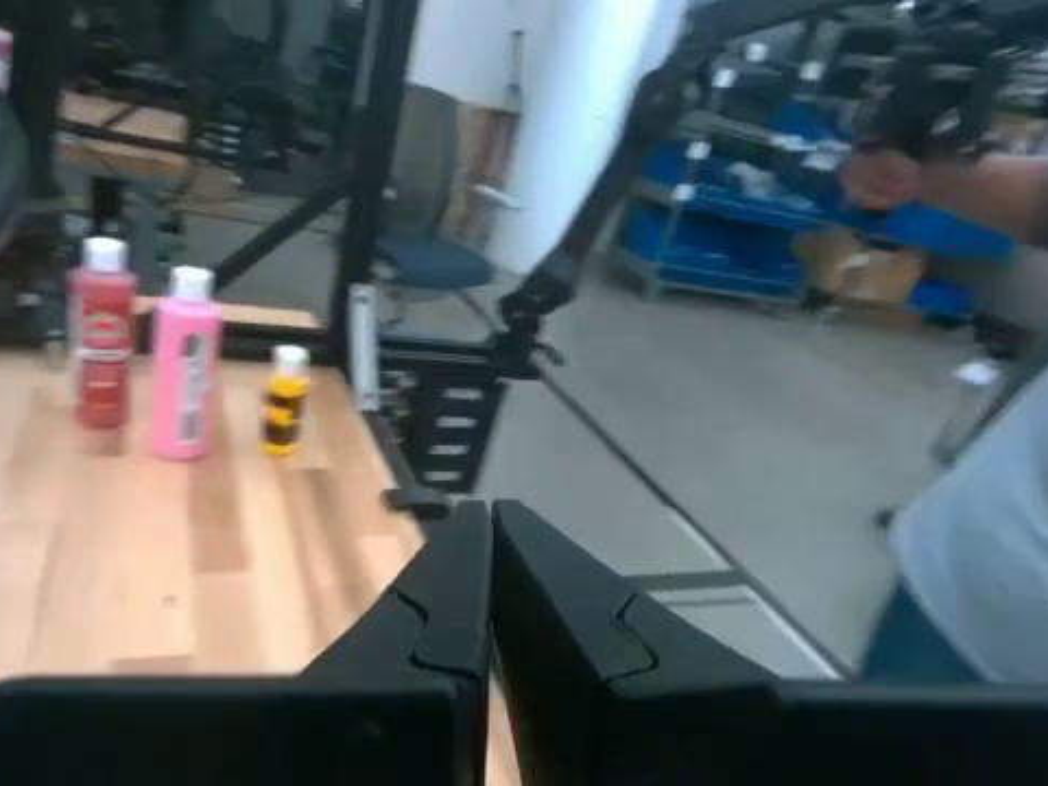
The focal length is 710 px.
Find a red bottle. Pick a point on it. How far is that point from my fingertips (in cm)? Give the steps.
Where the fingertips would meet: pixel (502, 523), depth ≈ 11.0 cm
Red bottle: pixel (99, 282), depth ≈ 58.3 cm
Ahead = object depth - fingertip depth = 58.3 - 11.0 = 47.3 cm
Right of the fingertips ≈ -29.0 cm
Down from the fingertips ≈ -11.6 cm
Distance = √(ahead² + right² + down²) = √(47.3² + (-29.0)² + (-11.6)²) = 56.7 cm
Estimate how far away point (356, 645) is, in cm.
6.3
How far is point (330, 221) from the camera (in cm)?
76.5
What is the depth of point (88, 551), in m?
0.503
